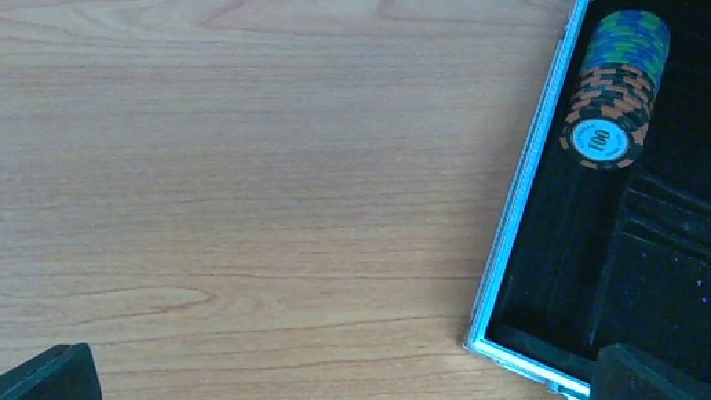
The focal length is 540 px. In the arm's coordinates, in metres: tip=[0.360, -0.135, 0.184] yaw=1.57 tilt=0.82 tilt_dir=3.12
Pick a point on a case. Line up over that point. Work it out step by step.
Case: at (656, 254)
Going straight down, the gripper lands at: (337, 394)
Offset right in the image ≈ 0.159 m
Offset up in the image ≈ 0.064 m
Image right, in the arm's axes = (cos(yaw), sin(yaw)) = (cos(1.57), sin(1.57)) = (0.001, 1.000)
Image up, in the arm's axes = (-sin(yaw), cos(yaw)) = (-1.000, 0.001)
Move = offset right × image right + offset up × image up = 0.159 × (0.001, 1.000) + 0.064 × (-1.000, 0.001) = (-0.064, 0.159) m
New position = tip + move = (0.360, -0.135) + (-0.064, 0.159) = (0.296, 0.024) m
Length of the move = √((-0.064)² + 0.159²) = 0.171 m
Lined up before the move (within 0.02 m)? 0.171 ≥ 0.02, so no
